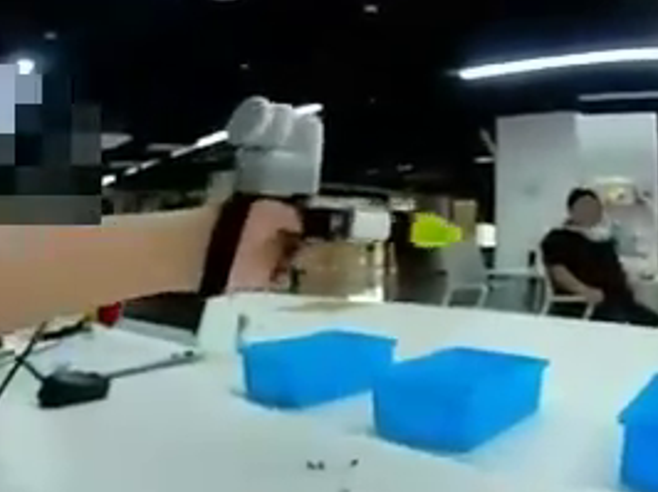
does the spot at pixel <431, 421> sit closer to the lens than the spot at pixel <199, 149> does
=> Yes
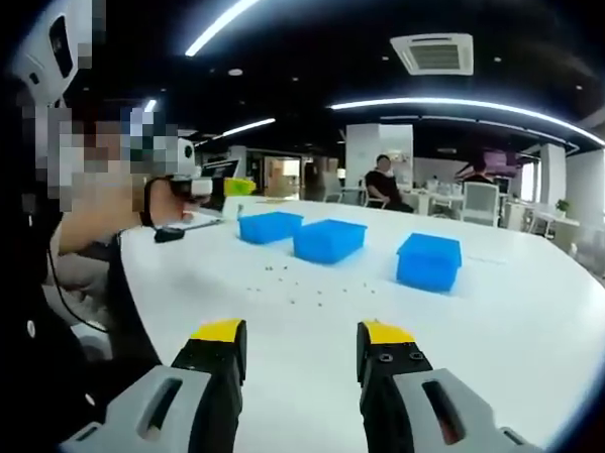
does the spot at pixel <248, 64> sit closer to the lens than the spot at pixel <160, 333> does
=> No
